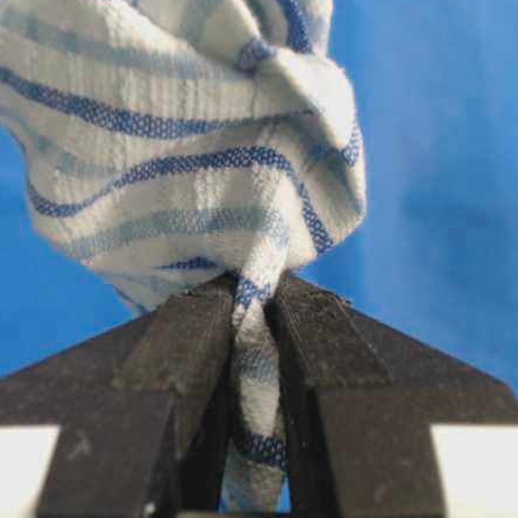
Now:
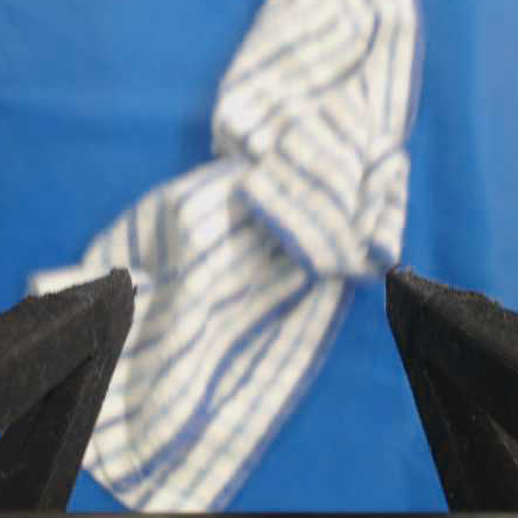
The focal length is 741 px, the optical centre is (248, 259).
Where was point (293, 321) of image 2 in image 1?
hidden
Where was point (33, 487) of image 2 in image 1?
on the gripper
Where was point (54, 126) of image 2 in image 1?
out of view
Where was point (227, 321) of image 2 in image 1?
hidden
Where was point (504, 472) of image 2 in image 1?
on the gripper
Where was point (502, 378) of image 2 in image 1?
on the gripper
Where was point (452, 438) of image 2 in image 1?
on the gripper
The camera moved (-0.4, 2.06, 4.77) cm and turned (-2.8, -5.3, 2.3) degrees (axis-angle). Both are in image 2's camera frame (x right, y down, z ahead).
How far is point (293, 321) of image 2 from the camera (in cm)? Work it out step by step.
Match in image 1: hidden, so can't triangulate
Estimated depth: about 36.5 cm
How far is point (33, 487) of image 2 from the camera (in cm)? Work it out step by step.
Match in image 1: it moves with the camera, so can't triangulate
Estimated depth: about 12.5 cm
